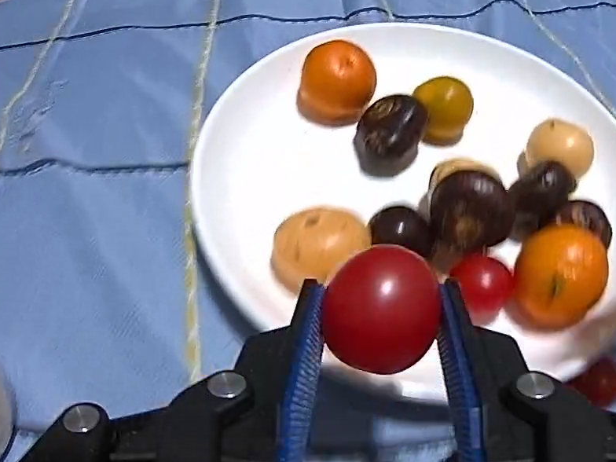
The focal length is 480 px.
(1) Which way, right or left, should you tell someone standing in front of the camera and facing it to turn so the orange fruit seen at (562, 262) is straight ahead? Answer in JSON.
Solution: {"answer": "left"}
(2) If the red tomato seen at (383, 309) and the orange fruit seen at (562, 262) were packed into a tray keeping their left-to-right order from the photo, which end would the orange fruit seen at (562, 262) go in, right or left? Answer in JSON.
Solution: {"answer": "right"}
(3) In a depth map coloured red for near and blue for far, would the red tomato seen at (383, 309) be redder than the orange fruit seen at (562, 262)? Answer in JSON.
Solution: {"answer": "yes"}
